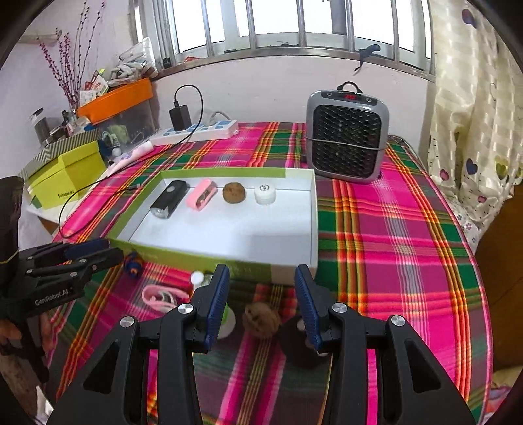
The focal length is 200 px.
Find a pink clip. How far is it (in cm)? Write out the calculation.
Location: (206, 189)
Endpoints: (190, 207), (213, 181)
Size in pixels = √((213 − 190)² + (207 − 181)²) = 35 px
Real size ≈ 4.7 cm
Distance from the camera = focal length × real size ÷ size in pixels = 200 × 4.7 ÷ 35 = 26.9 cm
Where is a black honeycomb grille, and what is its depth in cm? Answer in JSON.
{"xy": [351, 126], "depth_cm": 21.9}
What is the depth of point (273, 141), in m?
0.408
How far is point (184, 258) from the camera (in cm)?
17.6
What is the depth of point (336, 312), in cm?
7.4
